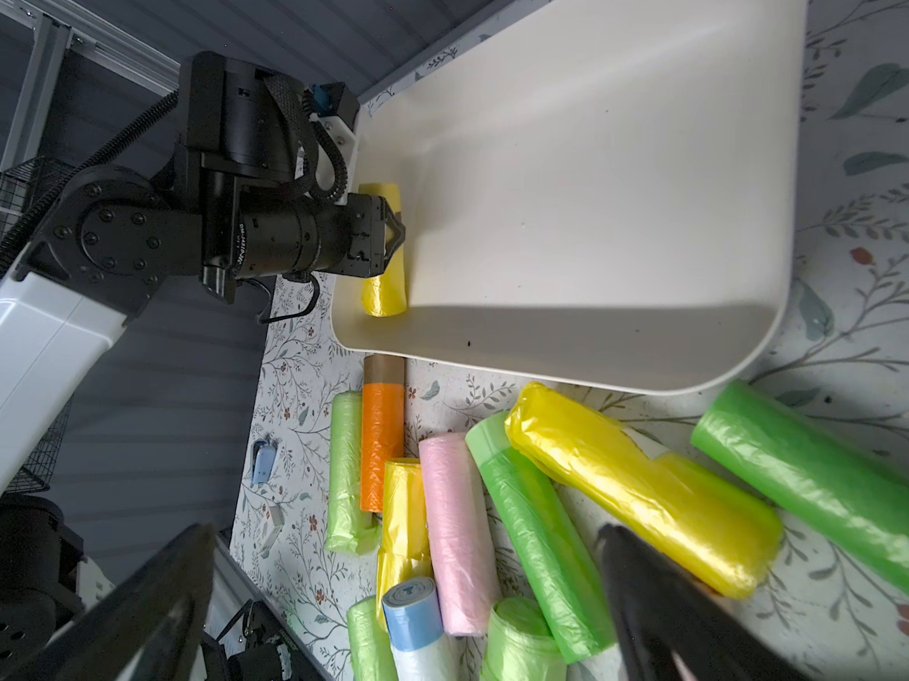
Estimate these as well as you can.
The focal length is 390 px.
which is nearer, the yellow roll seen at 709,524 or the blue-and-white roll seen at 418,641 The yellow roll.
Can the hand, opened 2.8 cm, get around the pale pink roll seen at 460,544? Answer yes or no. No.
In this picture, how far from the camera is the pale pink roll seen at 460,544? (in cm) 29.9 cm.
